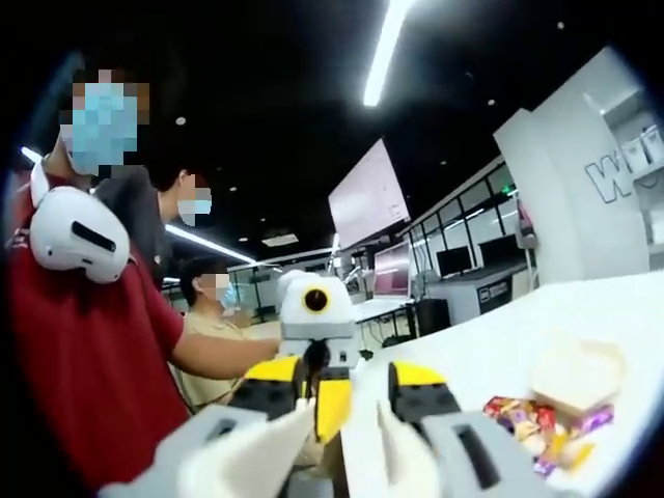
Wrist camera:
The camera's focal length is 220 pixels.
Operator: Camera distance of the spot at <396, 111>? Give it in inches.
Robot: 74.8
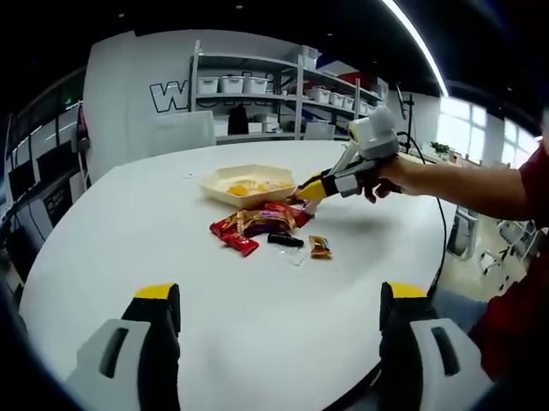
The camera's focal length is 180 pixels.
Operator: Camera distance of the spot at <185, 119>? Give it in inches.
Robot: 38.0
